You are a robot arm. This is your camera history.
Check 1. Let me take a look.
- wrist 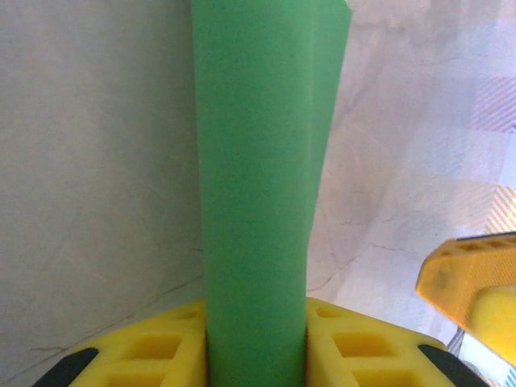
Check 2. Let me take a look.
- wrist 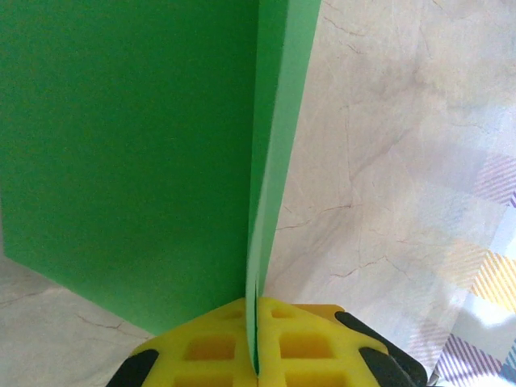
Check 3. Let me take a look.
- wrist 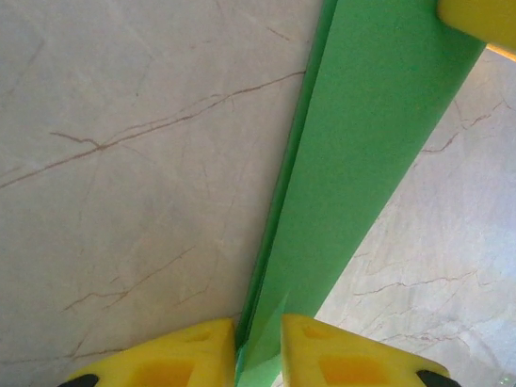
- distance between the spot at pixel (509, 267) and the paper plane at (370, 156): 19 cm.
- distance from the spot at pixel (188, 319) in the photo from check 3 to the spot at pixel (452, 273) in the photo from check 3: 14 cm.
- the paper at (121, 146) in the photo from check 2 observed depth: 8 cm.
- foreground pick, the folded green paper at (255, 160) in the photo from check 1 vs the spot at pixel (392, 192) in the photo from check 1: The folded green paper at (255, 160) in the photo from check 1.
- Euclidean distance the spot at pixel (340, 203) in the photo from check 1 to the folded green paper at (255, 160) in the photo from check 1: 11 cm.
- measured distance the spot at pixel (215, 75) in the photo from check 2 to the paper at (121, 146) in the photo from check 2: 3 cm.
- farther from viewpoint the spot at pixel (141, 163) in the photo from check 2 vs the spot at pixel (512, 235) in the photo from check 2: The spot at pixel (512, 235) in the photo from check 2.
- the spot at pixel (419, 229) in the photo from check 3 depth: 14 cm.
